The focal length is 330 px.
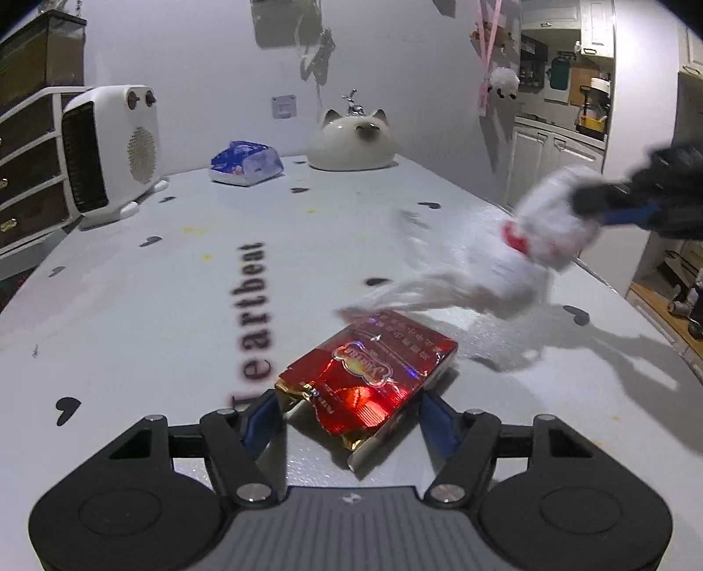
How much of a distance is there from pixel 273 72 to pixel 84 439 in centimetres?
76.1

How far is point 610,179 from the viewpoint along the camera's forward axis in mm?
1265

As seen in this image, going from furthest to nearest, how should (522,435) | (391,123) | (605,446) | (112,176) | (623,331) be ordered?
(391,123), (112,176), (623,331), (605,446), (522,435)

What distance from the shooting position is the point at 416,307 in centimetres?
23.4

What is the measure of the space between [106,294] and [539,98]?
315.4 cm

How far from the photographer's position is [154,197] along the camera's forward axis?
49.7 cm

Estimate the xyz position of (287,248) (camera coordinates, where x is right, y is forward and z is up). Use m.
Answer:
(-0.061, 0.308, 0.070)

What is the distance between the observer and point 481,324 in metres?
0.220

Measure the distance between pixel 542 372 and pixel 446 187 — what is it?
0.414 m

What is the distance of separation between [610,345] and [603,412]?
0.258 feet

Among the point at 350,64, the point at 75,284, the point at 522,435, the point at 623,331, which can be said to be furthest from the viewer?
the point at 350,64

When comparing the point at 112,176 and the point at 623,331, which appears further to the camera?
the point at 112,176

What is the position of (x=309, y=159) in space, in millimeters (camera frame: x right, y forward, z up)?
(-80, 571, 310)

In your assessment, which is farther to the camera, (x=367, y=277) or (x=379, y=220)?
(x=379, y=220)

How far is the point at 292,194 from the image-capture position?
0.449 metres

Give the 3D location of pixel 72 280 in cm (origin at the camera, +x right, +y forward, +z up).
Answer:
(-32.1, 27.5, 4.7)

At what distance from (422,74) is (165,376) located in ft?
2.774

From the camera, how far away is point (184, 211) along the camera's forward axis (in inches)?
16.38

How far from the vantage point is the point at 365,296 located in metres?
0.245

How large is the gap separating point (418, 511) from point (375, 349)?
0.101 m

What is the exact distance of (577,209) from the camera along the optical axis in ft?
0.464

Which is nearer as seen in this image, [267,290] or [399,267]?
[267,290]

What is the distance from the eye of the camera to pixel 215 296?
0.800 ft
